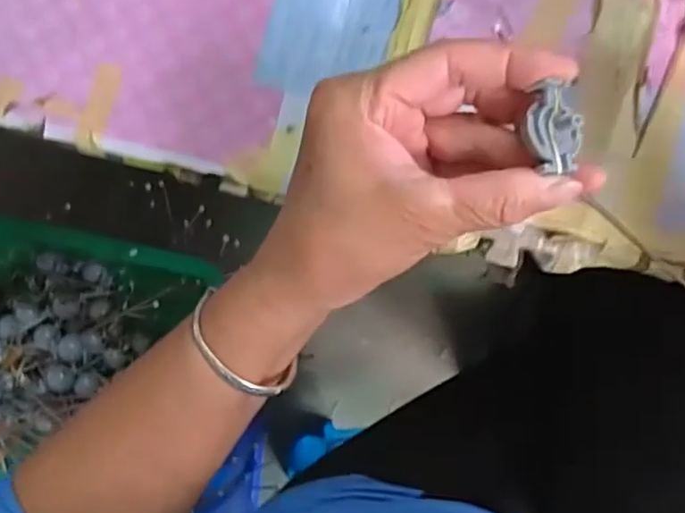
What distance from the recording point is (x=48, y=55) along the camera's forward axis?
0.346 m

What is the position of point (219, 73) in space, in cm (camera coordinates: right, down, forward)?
(-7.0, -10.1, 34.7)

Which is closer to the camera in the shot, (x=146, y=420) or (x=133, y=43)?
(x=146, y=420)

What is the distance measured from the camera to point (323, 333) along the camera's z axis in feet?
3.413

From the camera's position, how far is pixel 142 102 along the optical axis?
348mm

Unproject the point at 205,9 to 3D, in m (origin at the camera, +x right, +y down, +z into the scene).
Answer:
(-0.078, -0.138, 0.351)

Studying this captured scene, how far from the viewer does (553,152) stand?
0.253m

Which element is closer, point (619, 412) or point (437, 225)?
point (437, 225)

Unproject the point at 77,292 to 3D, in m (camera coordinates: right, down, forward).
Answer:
(-0.249, 0.034, 0.559)

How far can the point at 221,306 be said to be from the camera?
0.942 feet

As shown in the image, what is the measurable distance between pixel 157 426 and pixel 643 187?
268 mm

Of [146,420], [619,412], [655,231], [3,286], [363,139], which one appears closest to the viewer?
[363,139]

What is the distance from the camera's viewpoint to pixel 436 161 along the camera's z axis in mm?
286

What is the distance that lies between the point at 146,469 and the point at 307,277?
13.3 cm

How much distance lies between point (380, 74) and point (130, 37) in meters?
0.179

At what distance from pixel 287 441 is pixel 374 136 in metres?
0.852

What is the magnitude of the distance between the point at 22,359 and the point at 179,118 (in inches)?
12.96

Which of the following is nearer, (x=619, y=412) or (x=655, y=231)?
(x=655, y=231)

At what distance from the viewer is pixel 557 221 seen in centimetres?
33.0

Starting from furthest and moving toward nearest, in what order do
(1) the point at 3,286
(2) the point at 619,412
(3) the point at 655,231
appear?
(1) the point at 3,286
(2) the point at 619,412
(3) the point at 655,231

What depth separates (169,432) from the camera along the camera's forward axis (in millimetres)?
291

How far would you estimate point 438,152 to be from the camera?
27.9cm

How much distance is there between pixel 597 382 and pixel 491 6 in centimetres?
29.4
